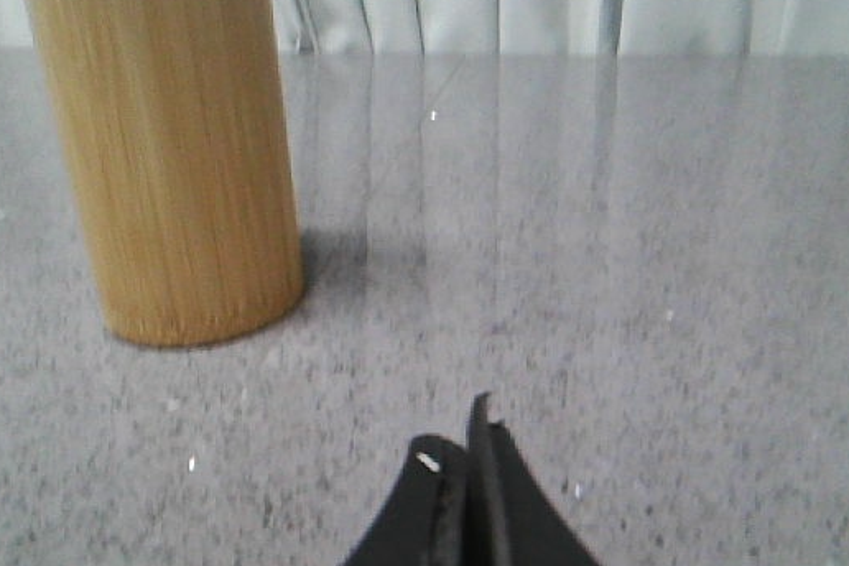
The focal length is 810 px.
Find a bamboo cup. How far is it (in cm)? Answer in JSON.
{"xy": [158, 61], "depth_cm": 26.0}
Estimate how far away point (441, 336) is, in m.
0.308
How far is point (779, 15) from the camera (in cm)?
70.5
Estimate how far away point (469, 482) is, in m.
0.097
